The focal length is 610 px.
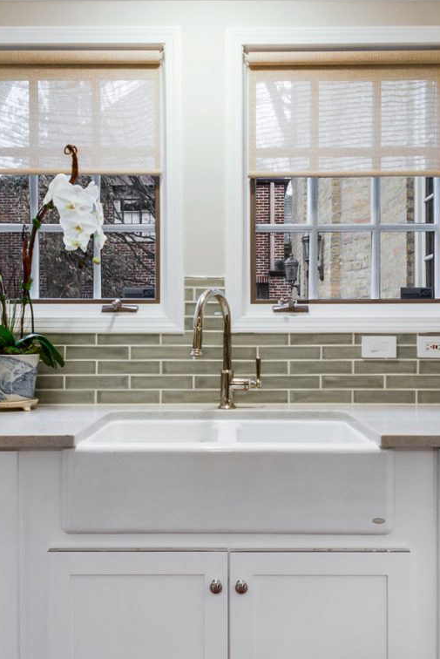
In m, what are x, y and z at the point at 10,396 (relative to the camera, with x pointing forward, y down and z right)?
(1.99, 0.22, -0.69)

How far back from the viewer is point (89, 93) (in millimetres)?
2165

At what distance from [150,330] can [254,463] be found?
2.50 ft

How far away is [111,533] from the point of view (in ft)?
5.21

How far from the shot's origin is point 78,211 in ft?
6.45

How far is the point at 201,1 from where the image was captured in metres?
2.14

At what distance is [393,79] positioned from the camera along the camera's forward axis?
2.18 metres

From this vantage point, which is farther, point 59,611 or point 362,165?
point 362,165

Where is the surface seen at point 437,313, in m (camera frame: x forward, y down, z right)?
(2.25, -0.06, 0.80)

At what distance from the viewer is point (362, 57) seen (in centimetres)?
216

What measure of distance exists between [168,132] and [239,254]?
1.64 feet

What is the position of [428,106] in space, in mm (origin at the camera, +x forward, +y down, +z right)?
(2185, -798, 745)

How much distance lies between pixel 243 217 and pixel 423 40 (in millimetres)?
885

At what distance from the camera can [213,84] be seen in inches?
84.6

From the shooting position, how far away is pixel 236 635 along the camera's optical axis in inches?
62.0

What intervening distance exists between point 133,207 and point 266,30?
2.56ft

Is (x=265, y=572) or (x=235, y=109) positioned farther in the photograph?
(x=235, y=109)

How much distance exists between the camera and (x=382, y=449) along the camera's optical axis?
1.59 meters

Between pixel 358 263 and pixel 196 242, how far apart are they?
619 millimetres

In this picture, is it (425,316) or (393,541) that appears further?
(425,316)

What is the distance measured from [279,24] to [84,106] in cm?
75
